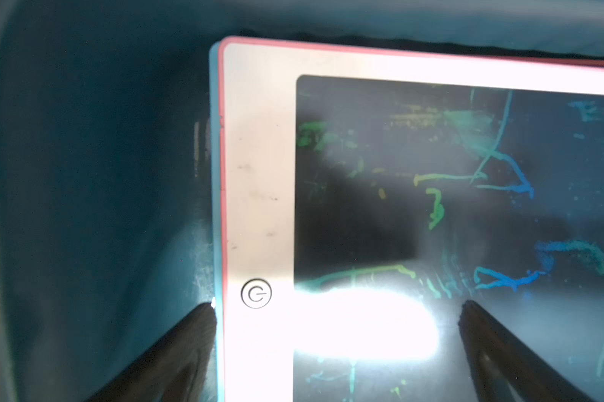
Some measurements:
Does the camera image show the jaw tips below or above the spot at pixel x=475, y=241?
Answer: below
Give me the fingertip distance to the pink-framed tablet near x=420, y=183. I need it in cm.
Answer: 6.0 cm
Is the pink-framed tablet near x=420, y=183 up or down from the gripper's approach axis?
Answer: up
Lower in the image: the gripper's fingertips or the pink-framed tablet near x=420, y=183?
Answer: the gripper's fingertips
